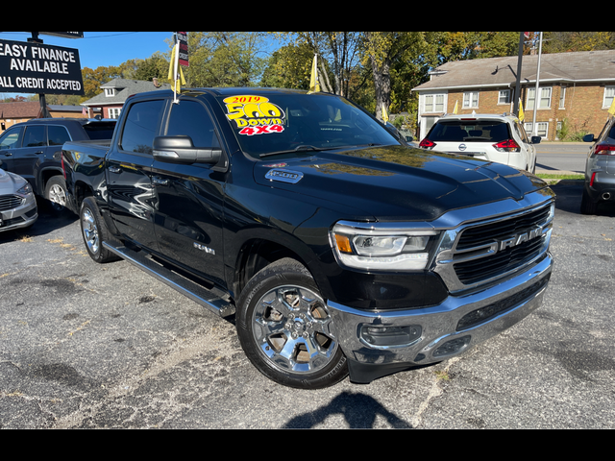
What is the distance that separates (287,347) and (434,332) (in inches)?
39.3

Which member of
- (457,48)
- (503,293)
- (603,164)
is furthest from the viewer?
(457,48)

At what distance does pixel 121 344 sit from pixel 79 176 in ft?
9.46

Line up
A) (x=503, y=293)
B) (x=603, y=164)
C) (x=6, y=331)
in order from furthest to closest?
(x=603, y=164) > (x=6, y=331) > (x=503, y=293)

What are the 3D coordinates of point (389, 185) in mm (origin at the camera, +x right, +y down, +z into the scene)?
(477, -260, 2709)

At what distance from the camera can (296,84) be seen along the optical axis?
1389 inches

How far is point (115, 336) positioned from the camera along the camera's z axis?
3.93 metres

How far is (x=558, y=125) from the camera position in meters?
36.1

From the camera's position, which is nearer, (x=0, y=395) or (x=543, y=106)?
(x=0, y=395)

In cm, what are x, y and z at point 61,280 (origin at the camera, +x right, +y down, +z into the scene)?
(-284, 58, 538)

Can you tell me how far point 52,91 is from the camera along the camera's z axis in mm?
15664

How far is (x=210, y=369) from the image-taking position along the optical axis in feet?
11.0

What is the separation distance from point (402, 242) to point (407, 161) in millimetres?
1006

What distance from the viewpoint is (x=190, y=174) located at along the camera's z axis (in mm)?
3607

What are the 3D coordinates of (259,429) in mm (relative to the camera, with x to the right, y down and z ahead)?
(-271, 1135, 2654)

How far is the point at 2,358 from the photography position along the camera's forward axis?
3572mm

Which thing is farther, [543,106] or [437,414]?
[543,106]

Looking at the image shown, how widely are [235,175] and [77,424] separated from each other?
182 cm

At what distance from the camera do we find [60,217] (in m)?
9.21

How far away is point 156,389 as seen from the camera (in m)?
3.11

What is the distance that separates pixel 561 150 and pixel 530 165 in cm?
1905

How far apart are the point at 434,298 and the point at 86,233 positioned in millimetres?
5019

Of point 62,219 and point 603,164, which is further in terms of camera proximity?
point 62,219
